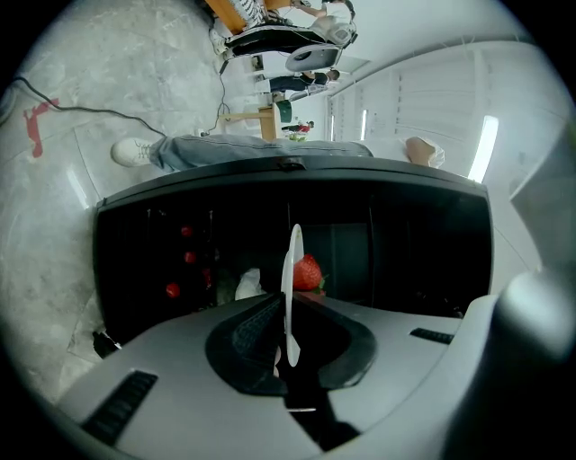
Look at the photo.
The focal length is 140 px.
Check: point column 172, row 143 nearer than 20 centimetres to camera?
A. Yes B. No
B.
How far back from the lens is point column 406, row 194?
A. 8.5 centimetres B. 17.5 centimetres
B.
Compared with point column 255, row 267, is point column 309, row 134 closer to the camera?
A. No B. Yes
A.
